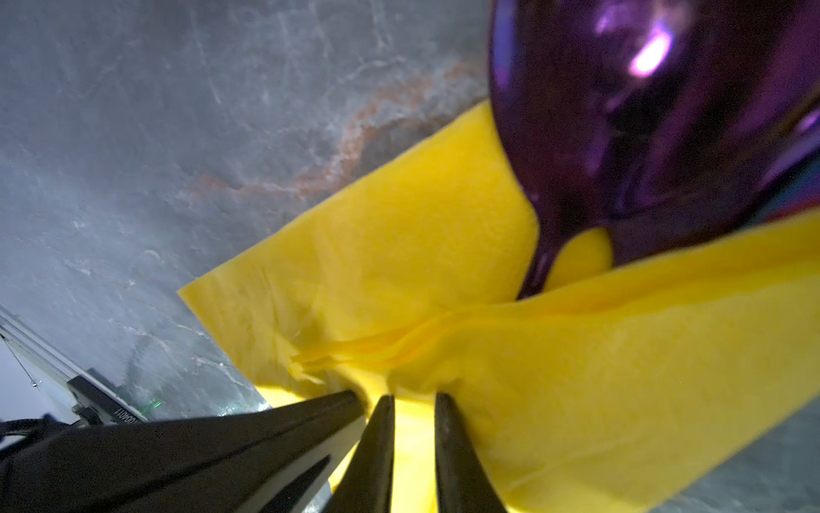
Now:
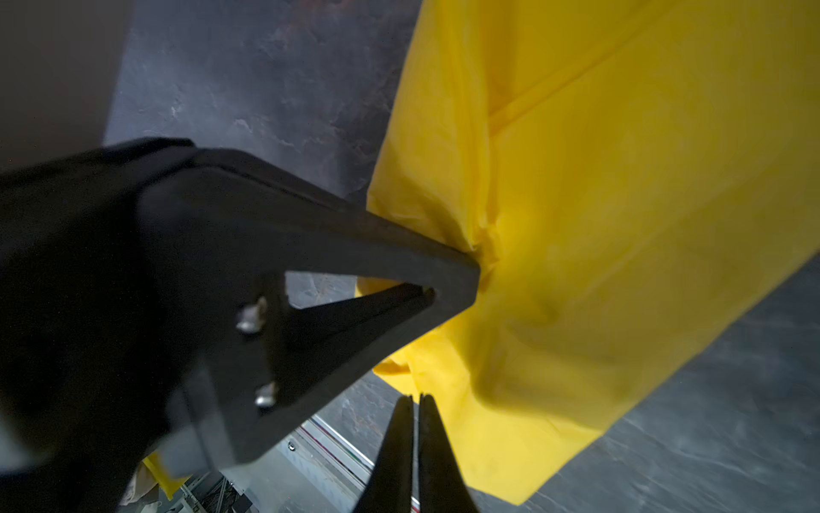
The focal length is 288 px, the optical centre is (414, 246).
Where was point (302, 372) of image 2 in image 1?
out of view
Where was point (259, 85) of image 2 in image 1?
[167, 229]
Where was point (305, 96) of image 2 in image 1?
[214, 249]
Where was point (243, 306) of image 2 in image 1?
out of view
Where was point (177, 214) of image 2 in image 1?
moved
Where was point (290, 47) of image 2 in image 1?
[195, 209]
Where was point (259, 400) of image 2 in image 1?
out of view
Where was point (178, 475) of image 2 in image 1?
moved
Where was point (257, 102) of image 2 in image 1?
[167, 242]
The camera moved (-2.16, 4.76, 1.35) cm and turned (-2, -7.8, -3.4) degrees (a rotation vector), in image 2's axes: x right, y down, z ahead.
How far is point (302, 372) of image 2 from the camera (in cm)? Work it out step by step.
In image 1: out of view, so can't triangulate
Depth by eye ≈ 8.0 cm
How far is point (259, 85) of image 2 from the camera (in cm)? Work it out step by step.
In image 1: (167, 229)
Lens distortion: small, but non-square pixels can throw off triangulation
Depth by eye ≈ 12.4 cm
